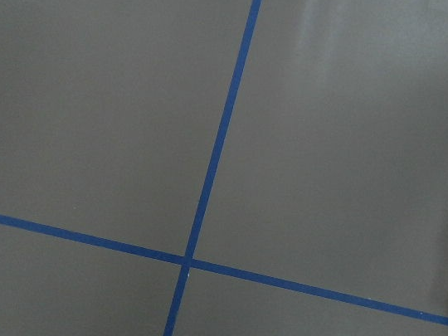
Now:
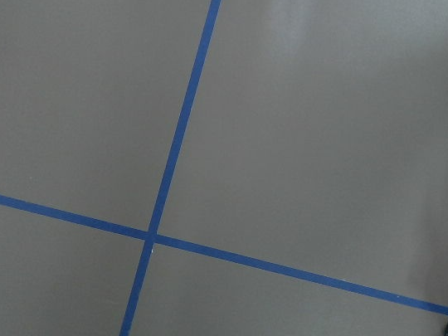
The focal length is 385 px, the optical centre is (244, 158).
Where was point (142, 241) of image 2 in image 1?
[179, 266]
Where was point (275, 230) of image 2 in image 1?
[304, 252]
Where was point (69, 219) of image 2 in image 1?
[110, 246]
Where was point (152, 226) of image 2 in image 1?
[188, 251]
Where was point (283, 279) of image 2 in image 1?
[312, 299]
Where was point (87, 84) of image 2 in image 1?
[127, 118]
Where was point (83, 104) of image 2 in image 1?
[123, 138]
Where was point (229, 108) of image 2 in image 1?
[259, 138]
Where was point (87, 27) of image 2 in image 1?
[126, 65]
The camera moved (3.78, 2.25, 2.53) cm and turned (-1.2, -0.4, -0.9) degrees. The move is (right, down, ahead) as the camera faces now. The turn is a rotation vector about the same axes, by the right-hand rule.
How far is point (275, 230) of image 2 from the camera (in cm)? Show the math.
In image 1: (304, 252)
Lens distortion: small
Corrected for the turn = (304, 252) rotated by (1.2, 0.4, 0.9) degrees = (305, 245)
Parallax in x = 305 − 275 = 30 px
Pixels from centre = 305 − 244 = 61 px
Depth = (focal length × move right − pixels from centre × move ahead) / parallax = (385 × 3.78 − 61 × 2.53) / 30 = (1455.3 − 154.33) / 30 = 1300.97 / 30 = 43.4 cm
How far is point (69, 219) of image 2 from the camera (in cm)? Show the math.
In image 1: (110, 246)
Lens distortion: small
Corrected for the turn = (110, 246) rotated by (1.2, 0.4, 0.9) degrees = (112, 235)
Parallax in x = 112 − 69 = 43 px
Pixels from centre = 112 − 244 = -132 px
Depth = (focal length × move right − pixels from centre × move ahead) / parallax = (385 × 3.78 − (-132) × 2.53) / 43 = (1455.3 − (-333.96)) / 43 = 1789.26 / 43 = 41.6 cm
